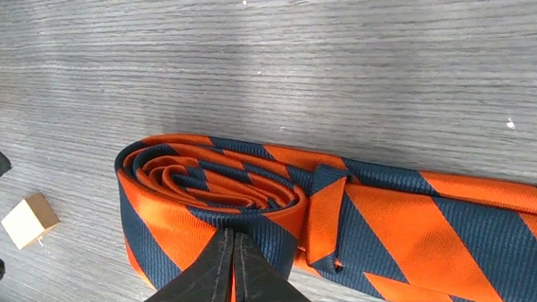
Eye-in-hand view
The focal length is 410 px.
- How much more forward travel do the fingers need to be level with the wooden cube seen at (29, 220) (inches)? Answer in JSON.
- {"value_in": 3.1}
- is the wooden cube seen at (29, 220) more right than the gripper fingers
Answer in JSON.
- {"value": false}
